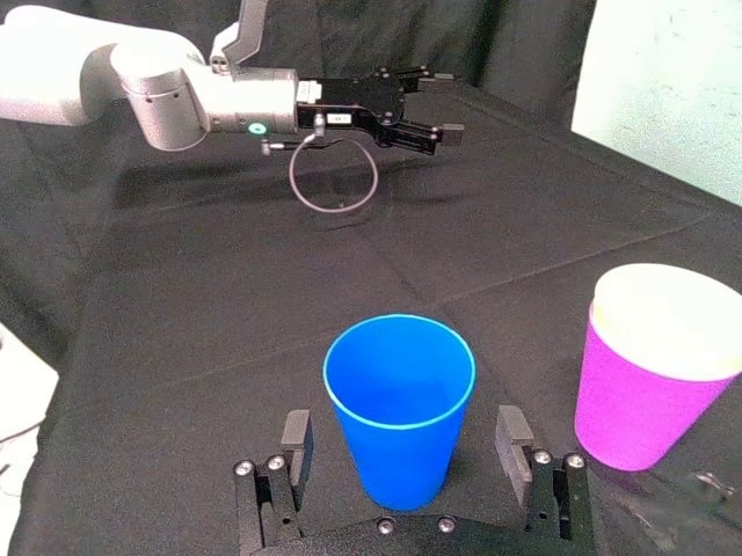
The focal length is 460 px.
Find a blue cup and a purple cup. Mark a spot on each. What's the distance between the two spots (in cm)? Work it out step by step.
Blue cup: pixel (400, 407), depth ~ 24.6 cm
Purple cup: pixel (644, 393), depth ~ 19.0 cm
Gap in the image plane ~ 10.1 cm
Depth gap = 24.6 - 19.0 = 5.6 cm
Total distance = sqrt(gap in the image plane**2 + depth gap**2) = sqrt(10.1**2 + 5.6**2) = 11.5 cm
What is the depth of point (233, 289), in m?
0.375
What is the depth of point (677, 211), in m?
0.439
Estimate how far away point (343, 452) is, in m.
0.251
